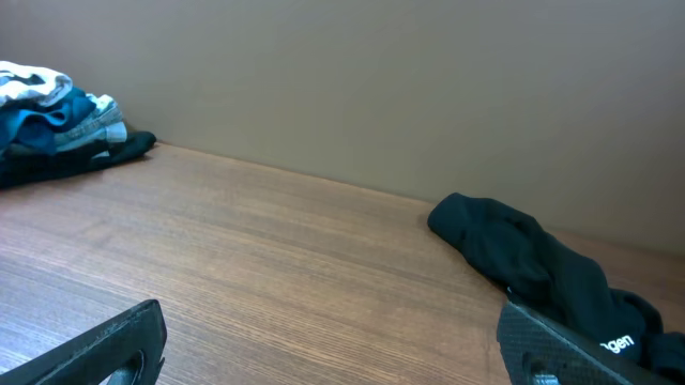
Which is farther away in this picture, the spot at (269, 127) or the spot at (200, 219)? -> The spot at (269, 127)
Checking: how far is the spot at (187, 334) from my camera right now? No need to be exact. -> 31 centimeters
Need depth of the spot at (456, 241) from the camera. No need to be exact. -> 49 centimeters
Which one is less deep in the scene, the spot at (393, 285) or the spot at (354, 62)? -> The spot at (393, 285)
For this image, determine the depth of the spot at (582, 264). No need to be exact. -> 37 centimeters
